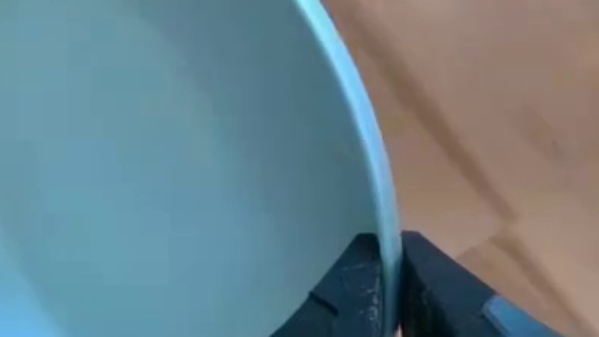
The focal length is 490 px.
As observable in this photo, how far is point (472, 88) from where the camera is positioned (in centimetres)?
13.0

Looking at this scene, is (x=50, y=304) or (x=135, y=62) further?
(x=50, y=304)

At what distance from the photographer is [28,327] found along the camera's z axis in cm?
19.0

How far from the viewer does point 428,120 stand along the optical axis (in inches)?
5.36

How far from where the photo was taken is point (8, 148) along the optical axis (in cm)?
18.4

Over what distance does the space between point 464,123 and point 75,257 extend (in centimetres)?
14.3

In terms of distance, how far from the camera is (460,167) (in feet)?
0.45

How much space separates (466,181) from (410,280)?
62mm

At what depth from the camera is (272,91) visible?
12.8 centimetres

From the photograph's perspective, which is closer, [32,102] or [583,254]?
[583,254]

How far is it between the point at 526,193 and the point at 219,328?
0.10 meters

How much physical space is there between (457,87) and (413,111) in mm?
14

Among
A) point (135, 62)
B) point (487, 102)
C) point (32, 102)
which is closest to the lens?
point (487, 102)

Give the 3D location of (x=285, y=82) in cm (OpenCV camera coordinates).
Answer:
(-0.3, -2.1, 12.4)

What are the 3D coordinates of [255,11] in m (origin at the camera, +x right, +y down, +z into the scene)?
(-0.010, -0.038, 0.122)

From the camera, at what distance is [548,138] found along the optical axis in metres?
0.13

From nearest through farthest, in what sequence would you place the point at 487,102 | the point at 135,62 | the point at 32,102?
the point at 487,102 < the point at 135,62 < the point at 32,102

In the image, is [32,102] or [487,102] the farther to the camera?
[32,102]

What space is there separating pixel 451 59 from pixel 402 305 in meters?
0.07

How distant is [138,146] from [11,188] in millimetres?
62

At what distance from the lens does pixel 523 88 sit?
0.12 m

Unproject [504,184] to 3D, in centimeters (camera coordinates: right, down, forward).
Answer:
(5.8, 0.4, 13.3)

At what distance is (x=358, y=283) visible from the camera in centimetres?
7.8
